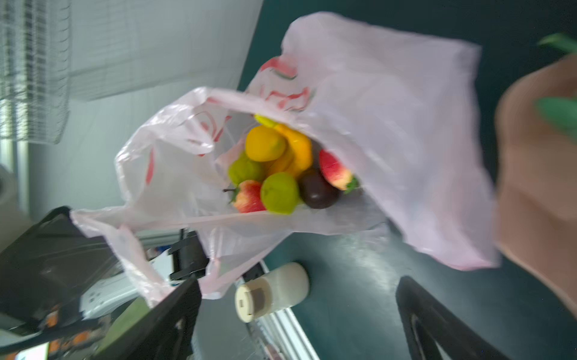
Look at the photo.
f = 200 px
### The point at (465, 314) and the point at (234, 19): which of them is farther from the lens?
I think the point at (234, 19).

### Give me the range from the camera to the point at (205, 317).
Its depth is about 63.9cm.

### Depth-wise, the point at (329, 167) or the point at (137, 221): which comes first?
The point at (137, 221) is closer to the camera.

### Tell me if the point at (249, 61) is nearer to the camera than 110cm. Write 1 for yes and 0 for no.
1

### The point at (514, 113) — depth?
15.6cm or so.

